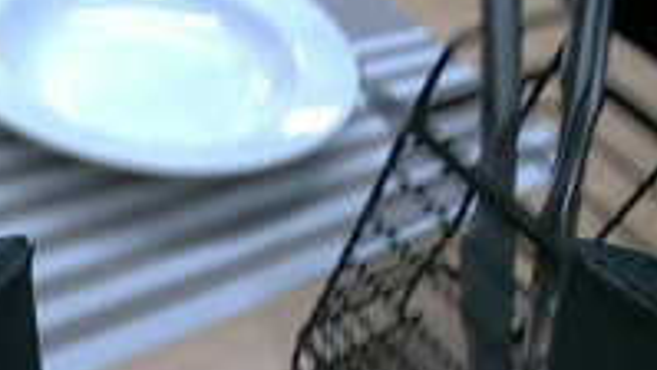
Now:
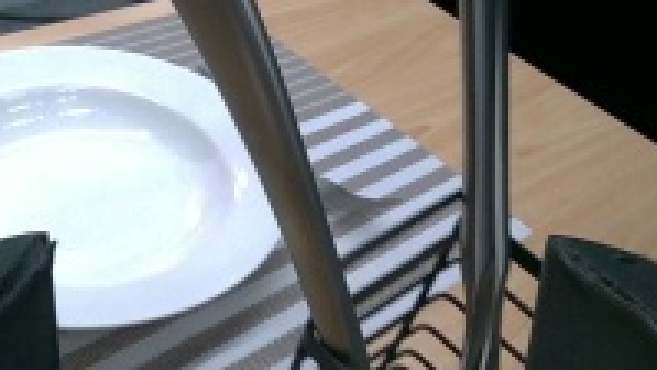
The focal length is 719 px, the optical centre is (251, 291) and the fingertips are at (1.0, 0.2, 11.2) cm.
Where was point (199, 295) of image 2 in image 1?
[263, 161]
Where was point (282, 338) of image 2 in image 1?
[339, 220]
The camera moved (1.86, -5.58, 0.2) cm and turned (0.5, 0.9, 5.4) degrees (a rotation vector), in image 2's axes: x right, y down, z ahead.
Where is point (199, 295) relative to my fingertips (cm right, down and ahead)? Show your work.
In image 1: (263, 161)
Lens distortion: small
Corrected for the turn = (263, 161) rotated by (-0.5, -0.9, -5.4) degrees = (240, 167)
Parallax in y = 167 - 295 = -128 px
Pixels from centre = 167 - 291 = -124 px
Depth = (focal length * move down - pixels from centre * move ahead) / parallax = (719 * (-5.58) - (-124) * 0.2) / (-128) = (-4012.02 - (-24.8)) / (-128) = -3987.22 / (-128) = 31.2 cm
Right of the camera = (x - centre x) * depth / focal length = (199 - 251) * 31.2 / 719 = -2.3 cm
Down from the camera = (y - centre y) * depth / focal length = (295 - 291) * 31.2 / 719 = 0.2 cm
Offset = (right, down, depth) - fingertips = (-2.3, 0.2, 31.2) - (1.0, 0.2, 11.2) = (-3.3, 0.0, 20.0) cm
Is that point where the fingertips would close? no
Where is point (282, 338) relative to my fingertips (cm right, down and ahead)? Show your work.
In image 1: (339, 220)
Lens distortion: small
Corrected for the turn = (339, 220) rotated by (-0.5, -0.9, -5.4) degrees = (321, 219)
Parallax in y = 219 - 338 = -119 px
Pixels from centre = 219 - 291 = -72 px
Depth = (focal length * move down - pixels from centre * move ahead) / parallax = (719 * (-5.58) - (-72) * 0.2) / (-119) = (-4012.02 - (-14.4)) / (-119) = -3997.62 / (-119) = 33.6 cm
Right of the camera = (x - centre x) * depth / focal length = (282 - 251) * 33.6 / 719 = 1.4 cm
Down from the camera = (y - centre y) * depth / focal length = (338 - 291) * 33.6 / 719 = 2.2 cm
Offset = (right, down, depth) - fingertips = (1.4, 2.2, 33.6) - (1.0, 0.2, 11.2) = (0.4, 2.0, 22.4) cm
Is that point where the fingertips would close? no
